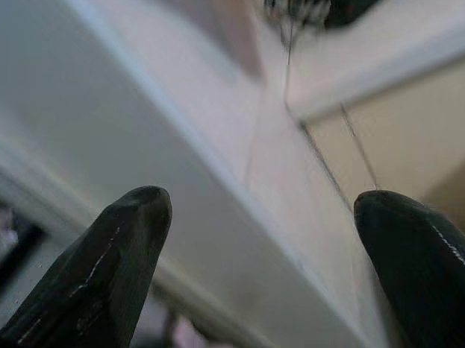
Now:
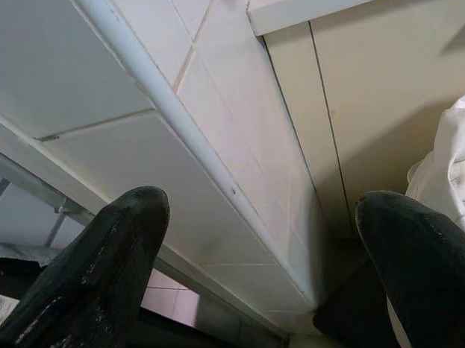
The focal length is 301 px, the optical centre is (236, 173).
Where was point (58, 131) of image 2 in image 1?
hidden
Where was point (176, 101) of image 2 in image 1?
[246, 194]
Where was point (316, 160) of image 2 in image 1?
hidden
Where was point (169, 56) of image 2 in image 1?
[238, 161]
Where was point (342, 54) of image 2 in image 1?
[378, 128]
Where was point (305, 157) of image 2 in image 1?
hidden
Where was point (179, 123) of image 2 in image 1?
[250, 211]
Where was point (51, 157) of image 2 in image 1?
hidden
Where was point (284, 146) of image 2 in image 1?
[339, 216]
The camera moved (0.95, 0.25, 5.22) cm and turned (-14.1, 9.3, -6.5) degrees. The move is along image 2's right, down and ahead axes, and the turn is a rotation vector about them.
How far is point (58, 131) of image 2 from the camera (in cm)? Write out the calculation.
Match in image 1: hidden, so can't triangulate
Depth: about 24.0 cm
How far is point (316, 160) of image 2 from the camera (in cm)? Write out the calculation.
Match in image 1: hidden, so can't triangulate
Depth: about 59.9 cm
